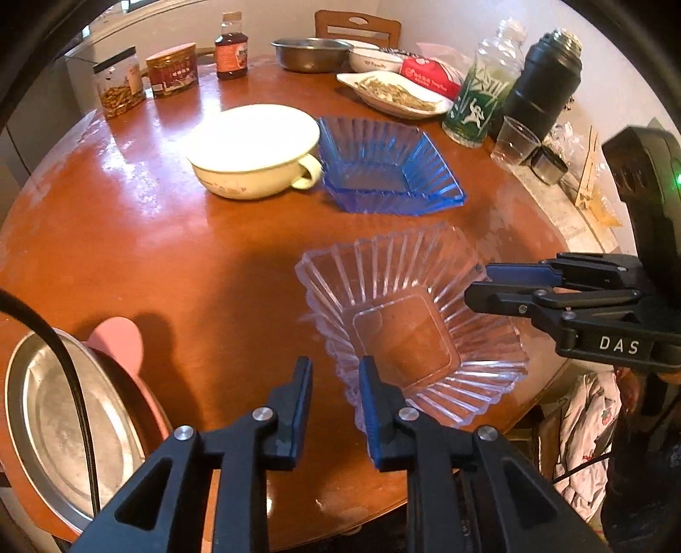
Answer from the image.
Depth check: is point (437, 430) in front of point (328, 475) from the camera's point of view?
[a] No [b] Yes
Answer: [b] Yes
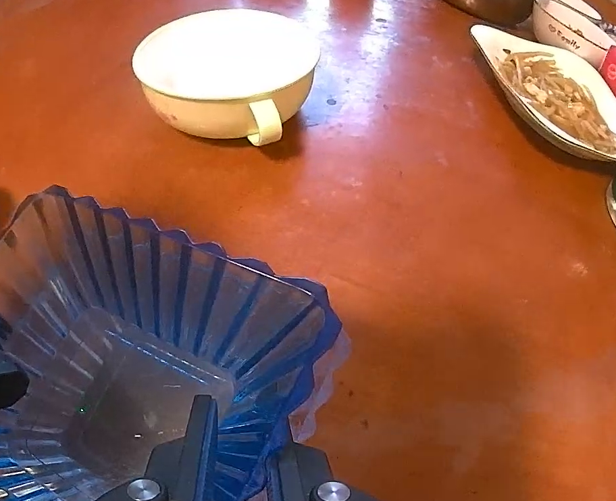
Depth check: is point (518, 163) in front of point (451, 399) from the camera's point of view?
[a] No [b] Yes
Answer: [a] No
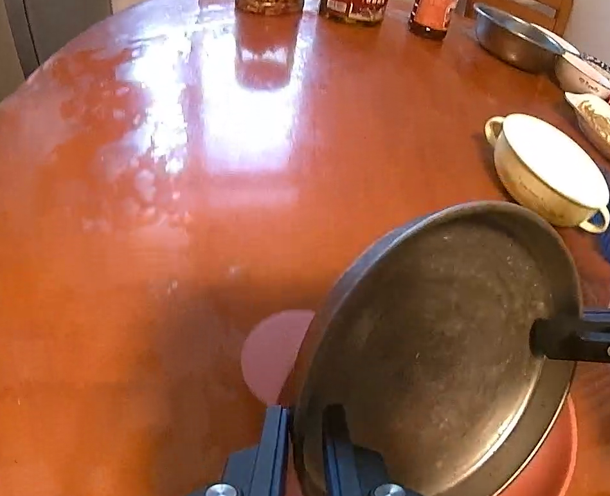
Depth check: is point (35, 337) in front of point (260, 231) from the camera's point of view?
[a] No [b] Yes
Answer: [b] Yes
